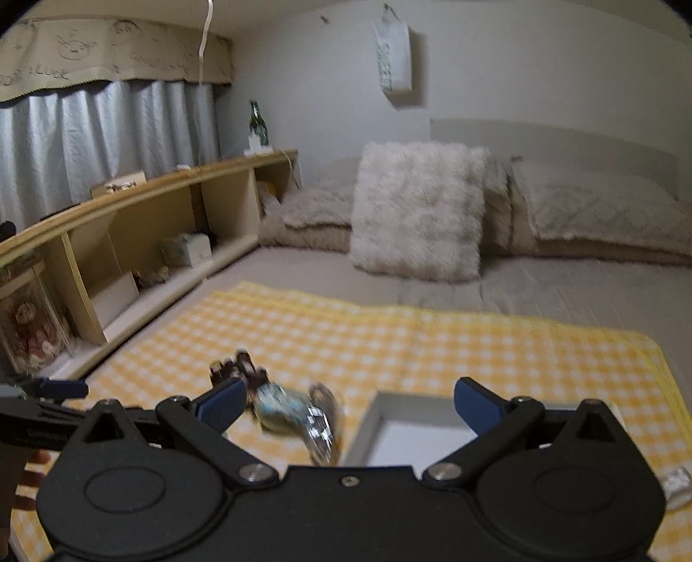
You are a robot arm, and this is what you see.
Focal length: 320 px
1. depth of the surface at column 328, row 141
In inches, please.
I'd say 47.3 inches.
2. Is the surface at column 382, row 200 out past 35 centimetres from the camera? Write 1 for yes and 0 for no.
1
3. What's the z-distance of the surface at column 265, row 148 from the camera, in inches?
42.3 inches from the camera.
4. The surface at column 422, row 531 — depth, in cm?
Estimated at 4.1 centimetres.
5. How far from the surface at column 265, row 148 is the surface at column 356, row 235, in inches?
Somewhere around 22.0 inches.
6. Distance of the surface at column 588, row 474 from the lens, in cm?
Roughly 4.5 centimetres.
